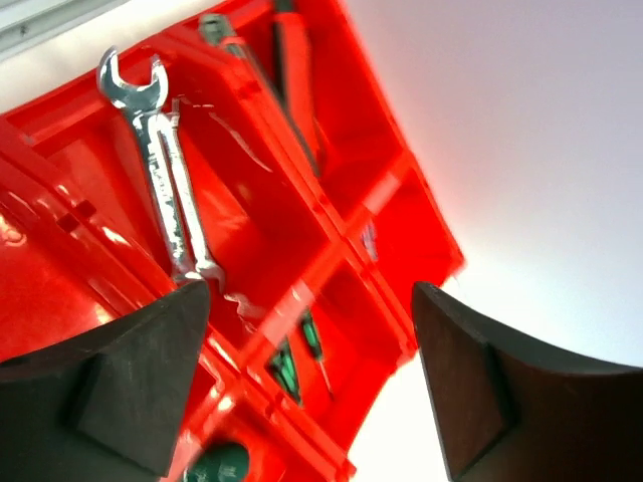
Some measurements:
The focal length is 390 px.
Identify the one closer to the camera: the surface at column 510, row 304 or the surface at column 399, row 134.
The surface at column 399, row 134.
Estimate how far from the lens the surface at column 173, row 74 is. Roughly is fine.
0.25 m.
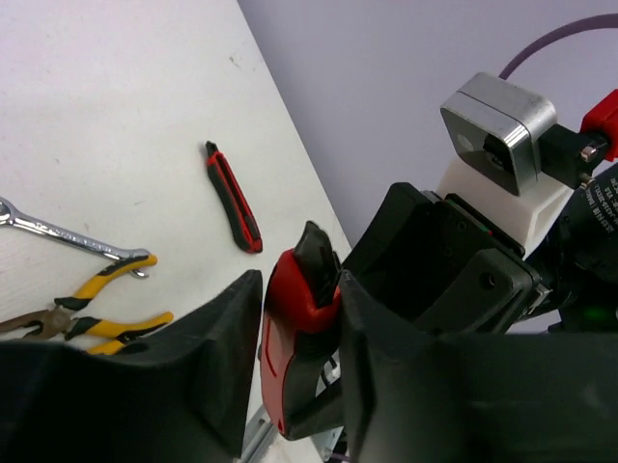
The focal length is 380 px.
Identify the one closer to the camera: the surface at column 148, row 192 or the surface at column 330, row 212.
The surface at column 148, row 192.
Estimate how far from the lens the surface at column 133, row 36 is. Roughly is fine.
0.45 m.
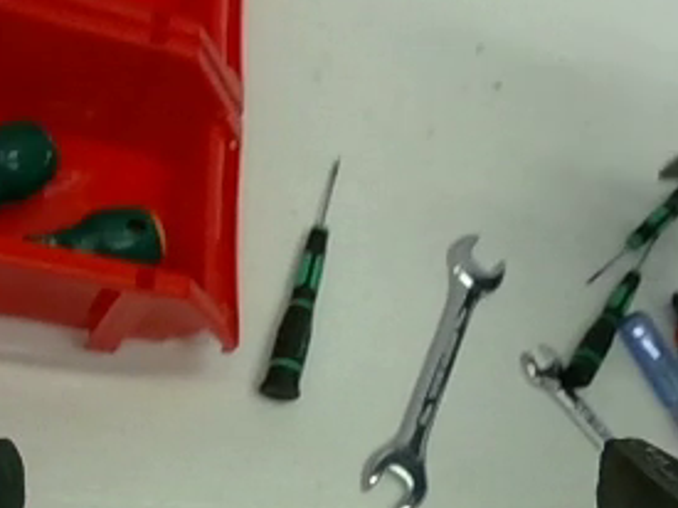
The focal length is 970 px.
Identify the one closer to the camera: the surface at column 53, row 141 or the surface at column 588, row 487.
The surface at column 53, row 141.
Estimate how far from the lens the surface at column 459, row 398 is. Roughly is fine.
0.50 m.
